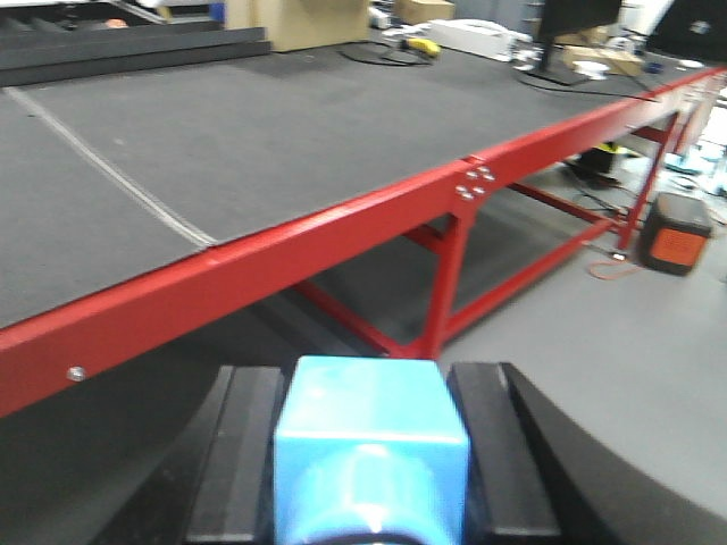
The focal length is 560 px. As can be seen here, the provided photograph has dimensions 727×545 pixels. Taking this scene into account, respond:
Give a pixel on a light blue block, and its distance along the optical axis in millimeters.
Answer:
[370, 436], 90 millimeters

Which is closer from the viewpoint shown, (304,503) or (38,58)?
(304,503)

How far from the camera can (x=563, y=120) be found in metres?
1.430

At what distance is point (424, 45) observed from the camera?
6.206ft

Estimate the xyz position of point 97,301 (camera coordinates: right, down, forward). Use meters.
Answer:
(-0.317, 0.056, 0.688)

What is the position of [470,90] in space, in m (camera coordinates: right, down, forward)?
(0.317, -0.470, 1.608)

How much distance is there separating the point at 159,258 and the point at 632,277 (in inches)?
76.78

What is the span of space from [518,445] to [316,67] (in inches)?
66.92

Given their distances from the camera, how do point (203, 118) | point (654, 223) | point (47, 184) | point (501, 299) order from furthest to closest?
point (654, 223) > point (501, 299) > point (203, 118) > point (47, 184)

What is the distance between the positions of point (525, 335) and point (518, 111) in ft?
2.496

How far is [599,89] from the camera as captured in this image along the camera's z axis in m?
1.752

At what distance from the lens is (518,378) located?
11.1cm

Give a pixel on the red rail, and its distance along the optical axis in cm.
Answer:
(284,254), 86.2 cm

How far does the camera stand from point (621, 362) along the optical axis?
1.783 metres

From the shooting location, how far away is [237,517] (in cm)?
7.8

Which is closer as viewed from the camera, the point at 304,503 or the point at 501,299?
the point at 304,503

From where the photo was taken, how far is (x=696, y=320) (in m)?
2.000

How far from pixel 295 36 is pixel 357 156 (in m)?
0.827

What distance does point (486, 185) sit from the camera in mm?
1185
